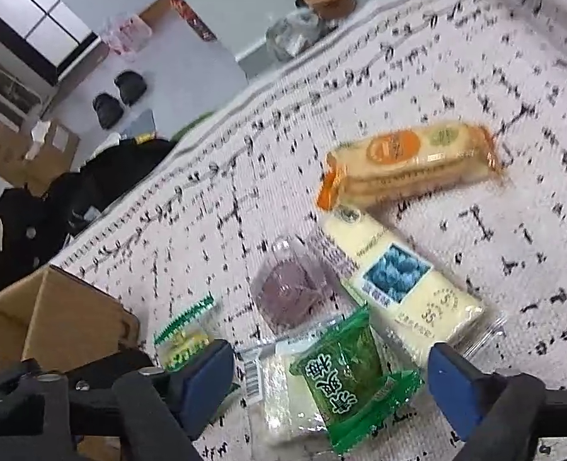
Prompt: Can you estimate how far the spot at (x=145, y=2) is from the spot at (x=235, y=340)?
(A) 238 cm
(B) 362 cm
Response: (A) 238 cm

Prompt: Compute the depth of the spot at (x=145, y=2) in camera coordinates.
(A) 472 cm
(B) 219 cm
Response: (B) 219 cm

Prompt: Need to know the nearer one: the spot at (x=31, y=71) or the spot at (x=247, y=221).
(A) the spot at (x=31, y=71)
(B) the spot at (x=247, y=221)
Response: (B) the spot at (x=247, y=221)

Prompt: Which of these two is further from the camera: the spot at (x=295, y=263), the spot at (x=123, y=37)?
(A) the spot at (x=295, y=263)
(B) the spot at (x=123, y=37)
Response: (B) the spot at (x=123, y=37)

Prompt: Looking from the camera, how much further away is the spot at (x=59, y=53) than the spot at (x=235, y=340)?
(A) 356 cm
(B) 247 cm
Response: (B) 247 cm

